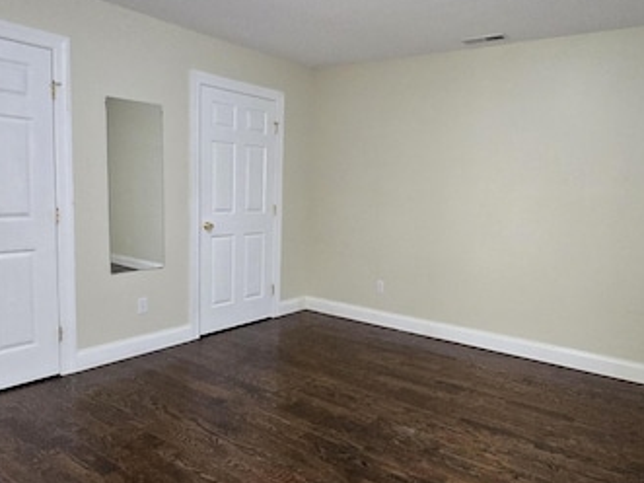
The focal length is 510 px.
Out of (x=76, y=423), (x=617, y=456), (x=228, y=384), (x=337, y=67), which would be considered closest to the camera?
(x=617, y=456)

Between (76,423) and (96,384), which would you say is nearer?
(76,423)

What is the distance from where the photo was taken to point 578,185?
3363 millimetres

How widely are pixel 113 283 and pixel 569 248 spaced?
10.4 feet

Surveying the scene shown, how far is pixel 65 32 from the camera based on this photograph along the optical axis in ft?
10.6

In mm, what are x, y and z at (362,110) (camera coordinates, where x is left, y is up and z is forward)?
(-386, 1175, 4554)

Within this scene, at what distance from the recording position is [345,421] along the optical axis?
273cm

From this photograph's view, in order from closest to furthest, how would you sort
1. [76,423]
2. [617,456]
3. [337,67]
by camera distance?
[617,456] < [76,423] < [337,67]

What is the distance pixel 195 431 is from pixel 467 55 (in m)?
3.19

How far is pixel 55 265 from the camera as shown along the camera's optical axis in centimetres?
336

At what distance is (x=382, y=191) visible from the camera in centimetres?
450

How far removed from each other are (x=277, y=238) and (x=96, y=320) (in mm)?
1715

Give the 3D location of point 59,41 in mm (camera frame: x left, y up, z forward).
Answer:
(1519, 1174, 3218)

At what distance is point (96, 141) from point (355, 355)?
2269 mm

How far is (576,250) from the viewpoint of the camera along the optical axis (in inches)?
134

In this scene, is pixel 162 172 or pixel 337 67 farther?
pixel 337 67

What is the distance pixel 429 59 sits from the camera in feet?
13.3

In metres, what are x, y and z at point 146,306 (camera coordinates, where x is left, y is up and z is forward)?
(1.24, -0.47, 3.87)

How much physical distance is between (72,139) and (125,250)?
31.6 inches

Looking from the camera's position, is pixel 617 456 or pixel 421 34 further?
pixel 421 34

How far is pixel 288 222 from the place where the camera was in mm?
4902

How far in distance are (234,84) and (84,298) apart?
6.41ft

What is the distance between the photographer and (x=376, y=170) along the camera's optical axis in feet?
14.8
